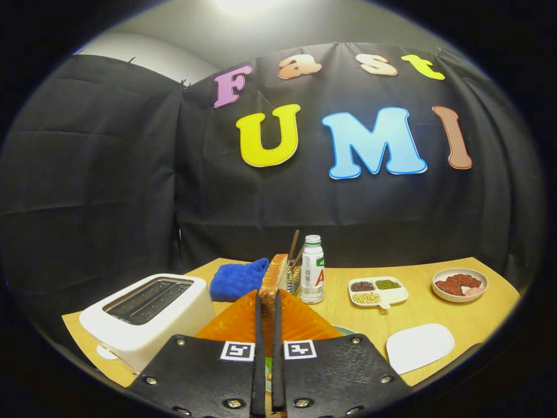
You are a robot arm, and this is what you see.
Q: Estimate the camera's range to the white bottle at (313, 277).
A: 0.421 m
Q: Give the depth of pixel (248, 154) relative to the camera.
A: 0.773 m
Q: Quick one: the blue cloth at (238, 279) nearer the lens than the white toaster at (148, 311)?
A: no
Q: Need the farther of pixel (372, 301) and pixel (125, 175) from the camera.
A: pixel (125, 175)
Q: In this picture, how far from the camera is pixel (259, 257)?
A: 0.776 m
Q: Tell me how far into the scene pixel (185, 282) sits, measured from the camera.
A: 0.260 m
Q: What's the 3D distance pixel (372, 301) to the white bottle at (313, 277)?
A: 0.176 m
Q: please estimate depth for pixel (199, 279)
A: 0.268 m
